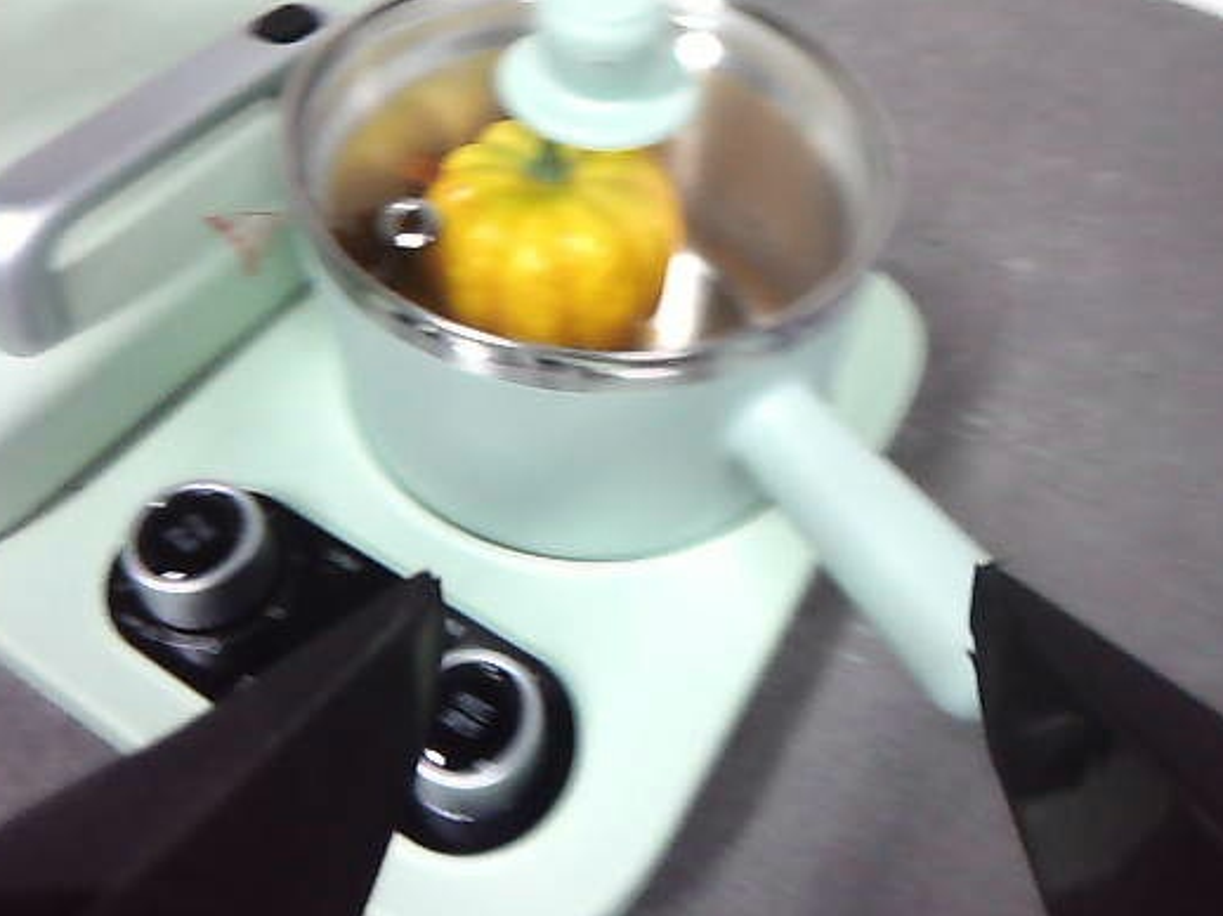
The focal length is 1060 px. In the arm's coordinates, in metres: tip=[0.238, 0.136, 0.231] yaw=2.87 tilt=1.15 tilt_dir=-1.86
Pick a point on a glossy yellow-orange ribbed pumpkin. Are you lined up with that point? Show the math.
Glossy yellow-orange ribbed pumpkin: pixel (551, 232)
Going straight down, the gripper lands: below the image
Error right in the image ≈ -0.042 m
Error up in the image ≈ 0.178 m
Image right, in the arm's axes = (cos(yaw), sin(yaw)) = (cos(2.87), sin(2.87)) = (-0.963, 0.268)
Image up, in the arm's axes = (-sin(yaw), cos(yaw)) = (-0.268, -0.963)
Move = error right · image right + error up · image up = -0.042 · (-0.963, 0.268) + 0.178 · (-0.268, -0.963) = (-0.007, -0.183) m
Goal = tip + move = (0.238, 0.136) + (-0.007, -0.183) = (0.231, -0.047) m
Distance to move = √((-0.007)² + (-0.183)²) = 0.183 m
Lined up (within 0.02 m)? 0.183 ≥ 0.02, so no
